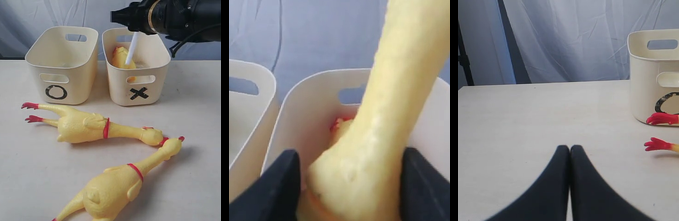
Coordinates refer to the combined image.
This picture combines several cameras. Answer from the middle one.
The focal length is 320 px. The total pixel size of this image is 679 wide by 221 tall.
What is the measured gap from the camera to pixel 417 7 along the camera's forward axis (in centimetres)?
9.4

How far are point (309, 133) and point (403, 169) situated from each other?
10.78 inches

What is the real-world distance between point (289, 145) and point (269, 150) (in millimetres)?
42

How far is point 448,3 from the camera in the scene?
9.2 centimetres

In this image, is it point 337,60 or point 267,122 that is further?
point 337,60

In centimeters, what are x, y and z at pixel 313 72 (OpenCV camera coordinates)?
(-5.2, -7.5, 63.3)

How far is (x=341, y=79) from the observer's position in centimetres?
37.2

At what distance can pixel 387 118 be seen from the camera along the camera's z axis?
102 millimetres

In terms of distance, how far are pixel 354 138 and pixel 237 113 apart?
1.264 ft

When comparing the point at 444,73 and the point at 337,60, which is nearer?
the point at 444,73

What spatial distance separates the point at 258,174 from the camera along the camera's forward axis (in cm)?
31.5

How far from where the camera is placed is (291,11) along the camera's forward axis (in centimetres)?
53.5

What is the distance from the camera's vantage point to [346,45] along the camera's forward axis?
557 millimetres

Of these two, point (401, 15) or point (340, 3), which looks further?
point (340, 3)

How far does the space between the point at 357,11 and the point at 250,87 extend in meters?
0.20

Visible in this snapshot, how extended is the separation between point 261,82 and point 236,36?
0.28 meters

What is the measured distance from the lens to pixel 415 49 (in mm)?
96

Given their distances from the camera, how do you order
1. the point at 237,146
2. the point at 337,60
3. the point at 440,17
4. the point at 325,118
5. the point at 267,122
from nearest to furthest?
the point at 440,17 < the point at 267,122 < the point at 325,118 < the point at 237,146 < the point at 337,60

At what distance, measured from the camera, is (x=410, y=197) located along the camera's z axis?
0.338 feet

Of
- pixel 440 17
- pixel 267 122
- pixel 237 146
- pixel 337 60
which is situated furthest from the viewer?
pixel 337 60

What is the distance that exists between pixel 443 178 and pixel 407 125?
20mm

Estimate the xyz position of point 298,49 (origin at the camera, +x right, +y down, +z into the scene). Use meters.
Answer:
(-0.077, -0.114, 0.595)

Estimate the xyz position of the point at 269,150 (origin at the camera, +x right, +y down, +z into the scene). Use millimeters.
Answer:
(-61, 35, 289)
